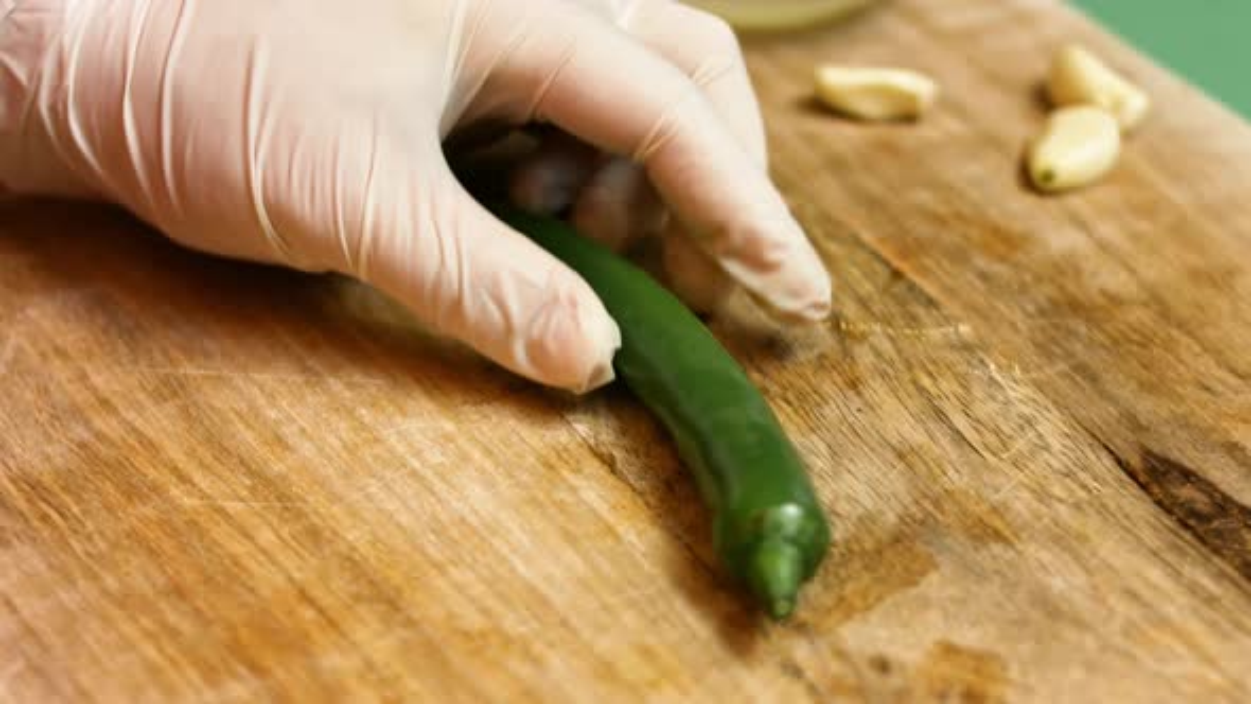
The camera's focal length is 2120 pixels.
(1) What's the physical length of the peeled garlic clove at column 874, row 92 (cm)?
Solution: approximately 3.0 cm
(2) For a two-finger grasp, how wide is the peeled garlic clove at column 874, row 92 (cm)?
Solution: approximately 1.3 cm
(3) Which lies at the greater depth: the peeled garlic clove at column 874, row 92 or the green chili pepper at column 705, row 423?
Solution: the peeled garlic clove
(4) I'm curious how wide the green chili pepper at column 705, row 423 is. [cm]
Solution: approximately 1.8 cm
